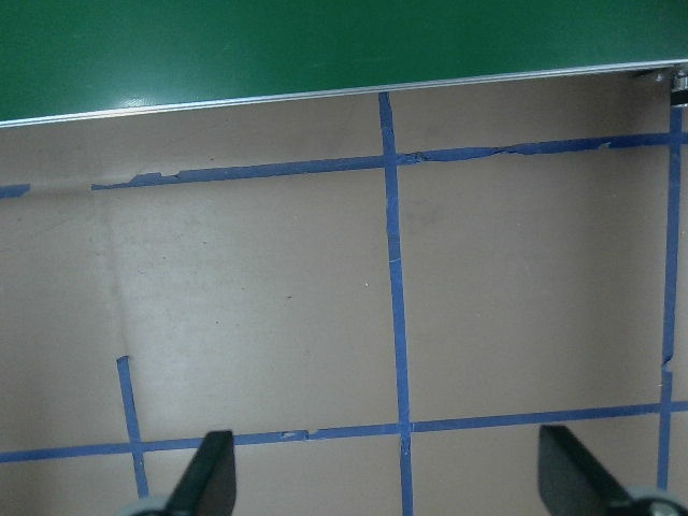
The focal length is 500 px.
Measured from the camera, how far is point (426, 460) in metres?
0.46

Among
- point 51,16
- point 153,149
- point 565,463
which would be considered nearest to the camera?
point 565,463

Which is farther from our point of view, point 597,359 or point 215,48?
point 597,359

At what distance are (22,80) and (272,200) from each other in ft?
0.63

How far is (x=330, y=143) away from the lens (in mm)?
413

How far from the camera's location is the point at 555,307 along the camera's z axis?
1.440ft

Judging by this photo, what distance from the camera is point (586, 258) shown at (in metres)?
0.43

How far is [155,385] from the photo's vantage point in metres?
0.45

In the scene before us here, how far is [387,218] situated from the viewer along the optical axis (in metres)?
0.42

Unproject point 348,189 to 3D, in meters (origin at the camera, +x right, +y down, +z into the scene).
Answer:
(0.002, -0.057, 0.420)

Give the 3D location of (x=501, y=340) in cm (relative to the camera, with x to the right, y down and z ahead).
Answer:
(13.8, 7.3, 44.4)

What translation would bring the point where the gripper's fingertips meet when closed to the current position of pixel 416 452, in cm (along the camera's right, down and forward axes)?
(5.3, 12.2, 30.2)

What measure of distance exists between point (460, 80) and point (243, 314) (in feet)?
0.85

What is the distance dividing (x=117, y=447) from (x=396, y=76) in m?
0.40

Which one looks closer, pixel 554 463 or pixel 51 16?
pixel 554 463

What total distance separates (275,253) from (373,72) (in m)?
0.17

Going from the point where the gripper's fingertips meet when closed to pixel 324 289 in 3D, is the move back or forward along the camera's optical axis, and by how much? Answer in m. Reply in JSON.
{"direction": "forward", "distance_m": 0.275}

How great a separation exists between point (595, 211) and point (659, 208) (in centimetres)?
5.5

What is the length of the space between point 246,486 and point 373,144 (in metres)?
0.33

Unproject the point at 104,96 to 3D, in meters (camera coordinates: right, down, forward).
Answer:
(-0.163, -0.109, 0.337)

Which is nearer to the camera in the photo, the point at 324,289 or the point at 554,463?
the point at 554,463

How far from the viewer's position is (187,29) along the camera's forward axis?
33.2 centimetres

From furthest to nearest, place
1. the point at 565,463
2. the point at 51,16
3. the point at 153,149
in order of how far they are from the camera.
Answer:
the point at 153,149 > the point at 51,16 > the point at 565,463

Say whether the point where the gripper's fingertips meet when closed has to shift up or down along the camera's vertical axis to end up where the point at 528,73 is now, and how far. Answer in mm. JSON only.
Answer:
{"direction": "up", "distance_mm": 181}

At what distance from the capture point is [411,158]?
0.42 metres

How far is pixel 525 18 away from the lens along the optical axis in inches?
13.02

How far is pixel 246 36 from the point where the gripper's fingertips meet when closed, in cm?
27.9
